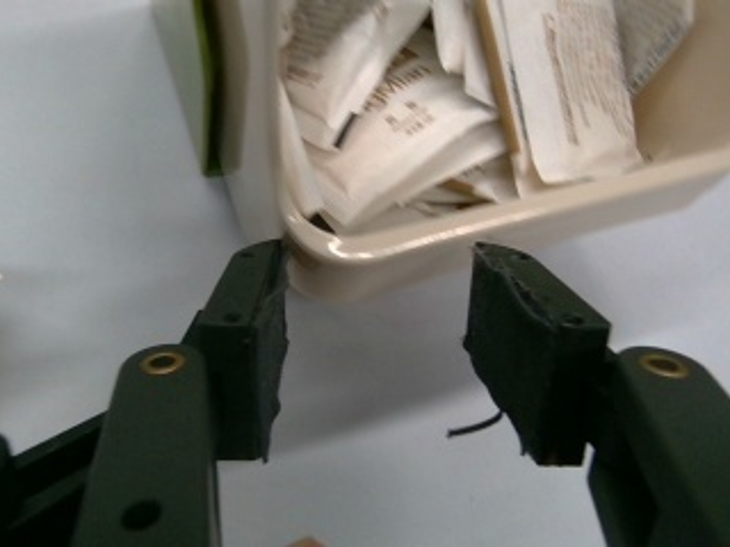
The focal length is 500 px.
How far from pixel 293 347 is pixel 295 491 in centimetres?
4.1

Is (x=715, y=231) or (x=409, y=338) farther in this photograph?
(x=715, y=231)

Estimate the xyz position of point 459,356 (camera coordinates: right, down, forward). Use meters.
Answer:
(0.029, 0.026, 0.158)

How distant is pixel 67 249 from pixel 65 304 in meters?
0.021

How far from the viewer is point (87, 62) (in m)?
0.201

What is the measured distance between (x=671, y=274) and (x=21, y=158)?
243 millimetres

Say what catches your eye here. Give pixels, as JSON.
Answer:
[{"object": "box", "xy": [487, 235]}]

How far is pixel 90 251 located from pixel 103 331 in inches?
1.18

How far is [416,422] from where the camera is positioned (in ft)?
0.472

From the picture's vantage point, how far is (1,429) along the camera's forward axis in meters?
0.122

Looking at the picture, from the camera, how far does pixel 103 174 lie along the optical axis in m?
0.171

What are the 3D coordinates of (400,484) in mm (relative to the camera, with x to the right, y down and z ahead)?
(9, 57, 134)

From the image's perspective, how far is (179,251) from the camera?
0.524ft

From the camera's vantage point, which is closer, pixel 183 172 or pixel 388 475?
pixel 388 475

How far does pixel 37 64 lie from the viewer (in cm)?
19.5

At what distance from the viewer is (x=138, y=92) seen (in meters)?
0.197

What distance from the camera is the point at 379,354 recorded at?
0.153m

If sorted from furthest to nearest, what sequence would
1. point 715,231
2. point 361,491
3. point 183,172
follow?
1. point 715,231
2. point 183,172
3. point 361,491
